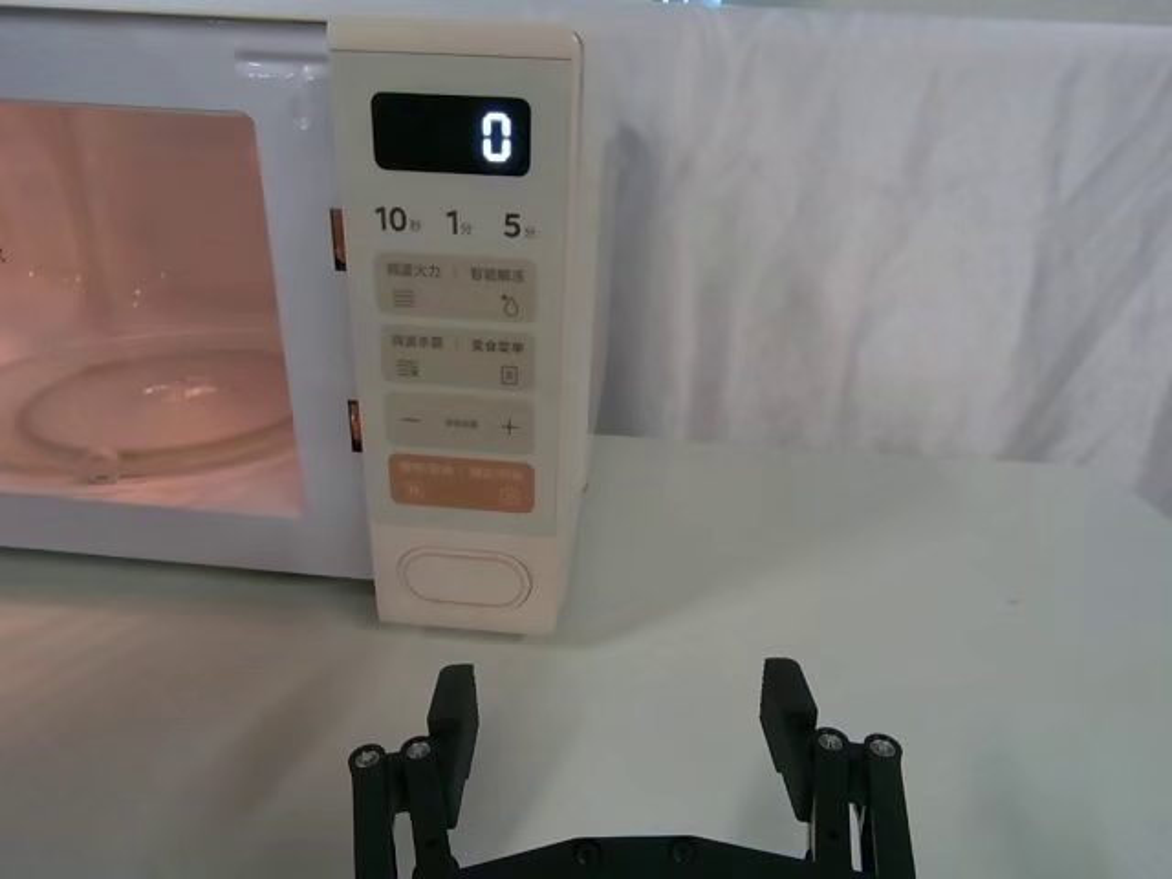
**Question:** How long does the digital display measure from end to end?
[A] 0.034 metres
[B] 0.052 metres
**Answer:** B

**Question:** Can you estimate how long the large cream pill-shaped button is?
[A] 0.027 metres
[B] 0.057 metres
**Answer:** B

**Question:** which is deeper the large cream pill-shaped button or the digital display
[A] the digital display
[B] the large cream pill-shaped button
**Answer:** B

